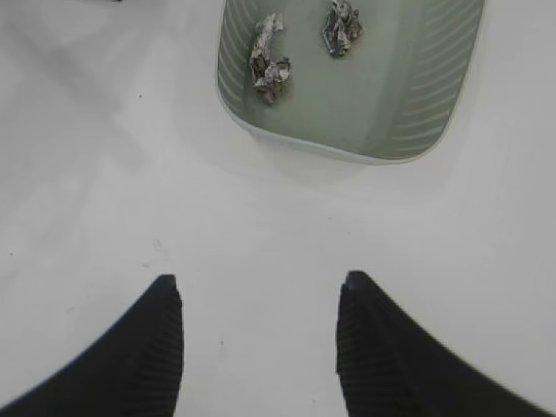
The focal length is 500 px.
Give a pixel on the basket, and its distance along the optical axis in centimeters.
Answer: (445, 89), 33.3 cm
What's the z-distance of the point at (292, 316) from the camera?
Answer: ~39.1 cm
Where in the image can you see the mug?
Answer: I'd need a view that shows the mug, and this one doesn't.
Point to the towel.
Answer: I don't see the towel anywhere in the frame.
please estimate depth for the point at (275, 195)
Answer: ~39.4 cm
